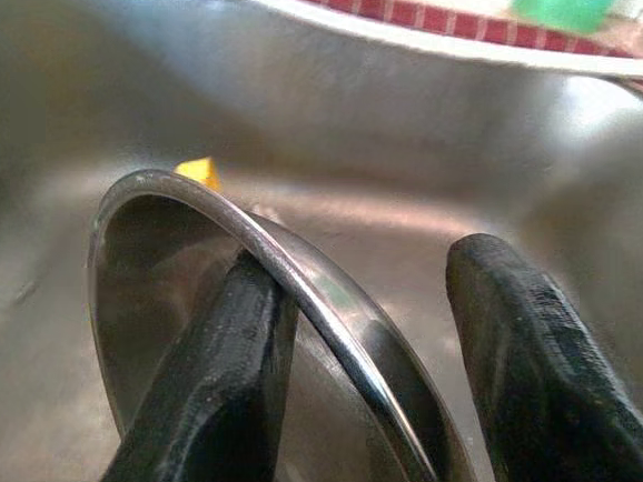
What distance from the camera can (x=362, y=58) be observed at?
0.262m

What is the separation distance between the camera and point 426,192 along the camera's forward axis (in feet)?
1.100

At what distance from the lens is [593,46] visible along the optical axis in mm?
250

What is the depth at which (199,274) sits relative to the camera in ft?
0.473

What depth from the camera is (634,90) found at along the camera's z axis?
0.820 feet

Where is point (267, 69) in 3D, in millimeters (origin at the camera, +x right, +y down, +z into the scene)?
(-33, -107, 271)

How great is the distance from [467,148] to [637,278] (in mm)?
130

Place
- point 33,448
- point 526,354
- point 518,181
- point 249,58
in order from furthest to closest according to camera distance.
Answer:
point 518,181 → point 249,58 → point 33,448 → point 526,354

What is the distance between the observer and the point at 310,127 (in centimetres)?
29.9

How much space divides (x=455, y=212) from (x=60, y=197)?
28.5cm

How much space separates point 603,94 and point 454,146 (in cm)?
9.3

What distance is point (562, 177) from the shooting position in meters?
0.293

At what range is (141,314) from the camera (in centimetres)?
16.0

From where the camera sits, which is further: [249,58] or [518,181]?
[518,181]

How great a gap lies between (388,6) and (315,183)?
132 mm

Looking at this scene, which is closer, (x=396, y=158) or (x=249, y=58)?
(x=249, y=58)

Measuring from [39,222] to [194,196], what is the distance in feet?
0.844

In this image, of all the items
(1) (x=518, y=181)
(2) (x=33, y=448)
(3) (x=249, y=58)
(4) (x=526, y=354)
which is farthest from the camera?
(1) (x=518, y=181)

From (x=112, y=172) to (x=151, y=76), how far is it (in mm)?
77

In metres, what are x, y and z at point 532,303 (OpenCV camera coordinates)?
(0.032, 0.009, 0.066)

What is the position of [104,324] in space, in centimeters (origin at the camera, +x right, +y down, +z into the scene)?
(-7.8, 3.0, 16.0)

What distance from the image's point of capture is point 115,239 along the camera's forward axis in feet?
0.446
